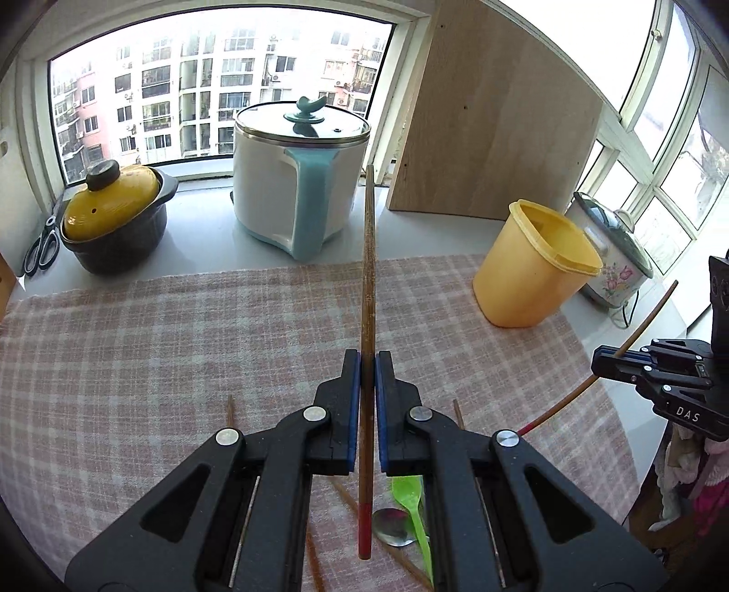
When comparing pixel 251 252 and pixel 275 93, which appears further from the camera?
pixel 275 93

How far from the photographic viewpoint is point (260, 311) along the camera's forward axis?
0.919 feet

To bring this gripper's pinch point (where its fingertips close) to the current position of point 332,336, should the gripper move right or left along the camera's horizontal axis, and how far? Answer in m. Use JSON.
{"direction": "left", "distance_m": 0.034}

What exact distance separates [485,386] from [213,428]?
28.3 centimetres

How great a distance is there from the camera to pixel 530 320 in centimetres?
34.2

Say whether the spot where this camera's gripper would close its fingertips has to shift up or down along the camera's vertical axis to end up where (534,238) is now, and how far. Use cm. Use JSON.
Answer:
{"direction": "up", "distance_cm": 8.6}

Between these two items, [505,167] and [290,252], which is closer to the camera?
[290,252]

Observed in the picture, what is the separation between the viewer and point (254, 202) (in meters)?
0.300

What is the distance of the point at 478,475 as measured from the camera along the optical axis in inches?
2.52

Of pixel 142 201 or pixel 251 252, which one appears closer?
pixel 142 201

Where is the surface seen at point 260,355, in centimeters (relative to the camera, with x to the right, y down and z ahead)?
(-10.0, 6.5, 24.9)

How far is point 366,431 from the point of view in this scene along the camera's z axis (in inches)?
4.55

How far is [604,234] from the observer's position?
1.267 feet

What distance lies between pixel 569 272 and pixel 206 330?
0.389 meters

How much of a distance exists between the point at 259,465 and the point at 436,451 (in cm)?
4.9

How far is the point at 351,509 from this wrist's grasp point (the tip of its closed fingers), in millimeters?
155

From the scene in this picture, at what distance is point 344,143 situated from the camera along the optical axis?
0.264 metres

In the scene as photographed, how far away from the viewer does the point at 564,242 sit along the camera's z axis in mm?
337

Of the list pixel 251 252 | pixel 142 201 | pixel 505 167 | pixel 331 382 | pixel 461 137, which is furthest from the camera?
pixel 505 167

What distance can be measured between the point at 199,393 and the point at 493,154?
1.872ft

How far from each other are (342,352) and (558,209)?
69.9 cm

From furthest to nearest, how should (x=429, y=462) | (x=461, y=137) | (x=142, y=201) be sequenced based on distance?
(x=461, y=137) > (x=142, y=201) > (x=429, y=462)

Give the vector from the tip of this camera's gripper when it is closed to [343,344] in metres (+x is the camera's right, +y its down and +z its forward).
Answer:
(-0.023, 0.022, 0.150)

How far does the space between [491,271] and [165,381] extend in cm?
39.2

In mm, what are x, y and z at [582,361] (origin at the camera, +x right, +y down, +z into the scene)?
(353, 121, 346)

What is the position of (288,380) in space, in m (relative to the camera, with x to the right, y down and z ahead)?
(-0.071, 0.085, 0.241)

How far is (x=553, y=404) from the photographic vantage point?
0.939ft
